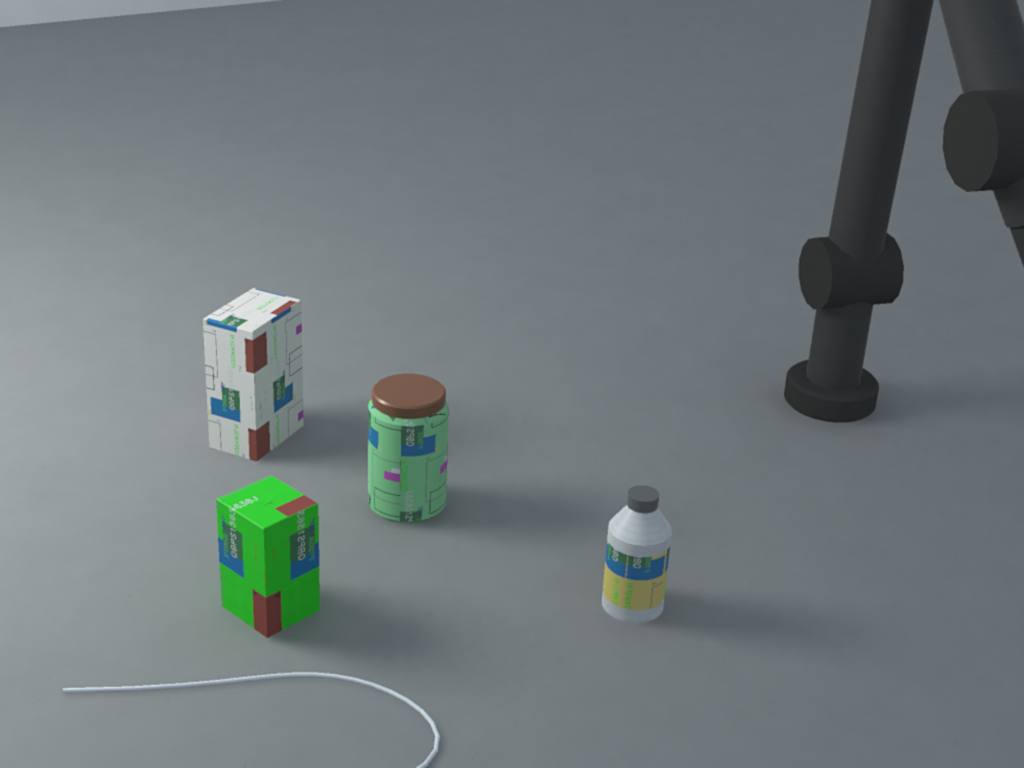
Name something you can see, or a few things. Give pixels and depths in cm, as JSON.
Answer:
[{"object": "bottle", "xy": [637, 558], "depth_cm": 144.9}]

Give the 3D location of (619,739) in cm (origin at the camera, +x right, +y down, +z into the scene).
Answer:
(9.4, 31.1, 133.1)

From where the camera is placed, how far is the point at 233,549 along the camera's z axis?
1426mm

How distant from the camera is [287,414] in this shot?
1.758 meters

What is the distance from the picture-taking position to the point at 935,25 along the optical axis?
369.7 cm

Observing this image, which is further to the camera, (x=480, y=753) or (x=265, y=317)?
(x=265, y=317)

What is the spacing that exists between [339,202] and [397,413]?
965 mm

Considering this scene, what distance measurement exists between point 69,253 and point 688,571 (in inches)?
44.22

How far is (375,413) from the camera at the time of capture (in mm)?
1577

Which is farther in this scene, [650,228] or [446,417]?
[650,228]

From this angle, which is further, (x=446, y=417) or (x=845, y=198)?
(x=845, y=198)

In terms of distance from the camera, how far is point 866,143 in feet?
5.645

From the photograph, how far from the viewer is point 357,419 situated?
182.0cm

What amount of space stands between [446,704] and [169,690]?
248 mm

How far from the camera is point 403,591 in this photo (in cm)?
151.2

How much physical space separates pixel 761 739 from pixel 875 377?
30.03 inches

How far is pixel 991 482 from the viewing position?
69.14 inches

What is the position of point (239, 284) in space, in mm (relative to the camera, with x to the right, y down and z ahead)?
(-385, -141, 2152)
